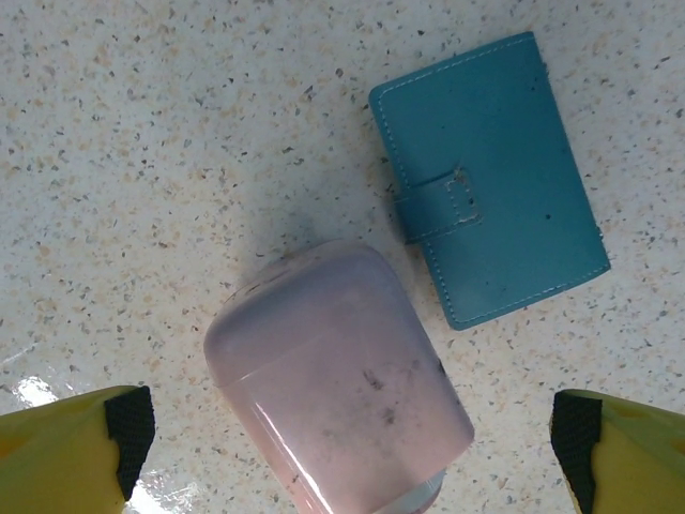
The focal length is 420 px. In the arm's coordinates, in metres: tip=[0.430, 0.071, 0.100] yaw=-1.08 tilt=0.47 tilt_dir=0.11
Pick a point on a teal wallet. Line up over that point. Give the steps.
Teal wallet: at (487, 177)
Where the gripper would land: (343, 399)
Gap right in the image: about 0.067 m
Gap up in the image: about 0.063 m
Image right, in the arm's axes = (cos(yaw), sin(yaw)) = (cos(-1.08), sin(-1.08)) = (0.471, -0.882)
Image up, in the arm's axes = (-sin(yaw), cos(yaw)) = (0.882, 0.471)
Move = gap right * image right + gap up * image up = 0.067 * (0.471, -0.882) + 0.063 * (0.882, 0.471) = (0.087, -0.029) m
Goal = tip + move = (0.430, 0.071) + (0.087, -0.029) = (0.517, 0.042) m
Distance to move = sqrt(0.087^2 + (-0.029)^2) = 0.092 m
Lined up already (within 0.02 m)? 0.092 >= 0.02, so no
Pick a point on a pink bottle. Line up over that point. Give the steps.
Pink bottle: at (336, 375)
Where the gripper would land: (343, 399)
Gap right in the image: about -0.001 m
Gap up in the image: about 0.006 m
Image right, in the arm's axes = (cos(yaw), sin(yaw)) = (cos(-1.08), sin(-1.08)) = (0.471, -0.882)
Image up, in the arm's axes = (-sin(yaw), cos(yaw)) = (0.882, 0.471)
Move = gap right * image right + gap up * image up = -0.001 * (0.471, -0.882) + 0.006 * (0.882, 0.471) = (0.005, 0.004) m
Goal = tip + move = (0.430, 0.071) + (0.005, 0.004) = (0.435, 0.075) m
Distance to move = sqrt(0.005^2 + 0.004^2) = 0.006 m
Lined up already (within 0.02 m)? 0.006 < 0.02, so yes
